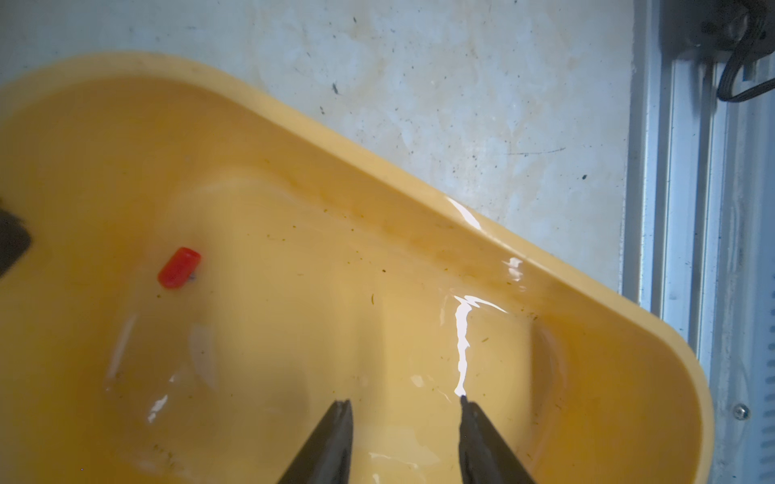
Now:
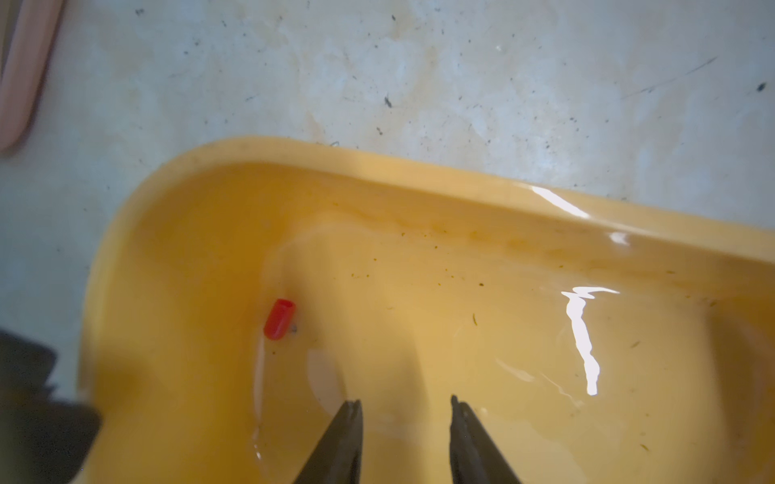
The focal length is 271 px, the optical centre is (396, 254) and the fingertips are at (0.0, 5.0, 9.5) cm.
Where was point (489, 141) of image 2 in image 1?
[412, 152]
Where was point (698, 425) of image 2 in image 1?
[514, 405]
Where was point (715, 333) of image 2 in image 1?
[533, 339]
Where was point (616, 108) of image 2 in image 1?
[503, 159]
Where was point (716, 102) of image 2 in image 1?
[560, 178]
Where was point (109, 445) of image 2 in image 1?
out of view
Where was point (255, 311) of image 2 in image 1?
[148, 243]
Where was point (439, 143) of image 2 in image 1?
[372, 140]
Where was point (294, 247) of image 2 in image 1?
[213, 192]
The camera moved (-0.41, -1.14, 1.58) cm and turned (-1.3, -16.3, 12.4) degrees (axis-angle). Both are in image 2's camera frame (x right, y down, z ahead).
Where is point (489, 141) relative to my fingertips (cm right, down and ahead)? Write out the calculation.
Match in image 1: (412, 152)
Lens distortion: small
With the camera's turn undone = (412, 152) rotated by (1.3, 16.3, -12.4) degrees = (468, 130)
Shift in x = 468 - 489 = -21 px
Pixels from centre = 468 - 396 = 72 px
Depth = (focal length * move right - pixels from centre * move ahead) / shift = (271 * (-0.41) - 72 * 1.58) / (-21) = (-111.11 - 113.76) / (-21) = -224.87 / (-21) = 10.7 cm
Right of the camera ~ 3.7 cm
Down from the camera ~ -4.2 cm
Offset = (right, down, depth) - fingertips = (3.7, -4.2, 10.7) - (0.0, 5.0, 9.5) = (3.7, -9.2, 1.2) cm
Between the fingers? no
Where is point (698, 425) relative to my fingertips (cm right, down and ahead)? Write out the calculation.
Match in image 1: (514, 405)
Lens distortion: small, but non-square pixels can throw off triangulation
Estimated depth ~ 11.3 cm
Right of the camera ~ 12.7 cm
Down from the camera ~ 6.7 cm
Offset = (right, down, depth) - fingertips = (12.7, 6.7, 11.3) - (0.0, 5.0, 9.5) = (12.7, 1.7, 1.8) cm
Between the fingers? no
